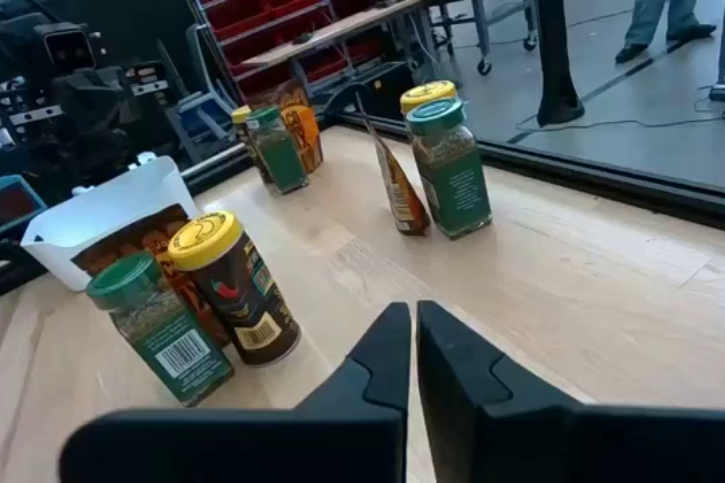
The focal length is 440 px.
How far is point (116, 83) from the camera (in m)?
0.481
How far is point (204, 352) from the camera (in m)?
0.301
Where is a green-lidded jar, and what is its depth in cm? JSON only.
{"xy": [129, 293], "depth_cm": 26.1}
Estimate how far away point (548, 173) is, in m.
0.396
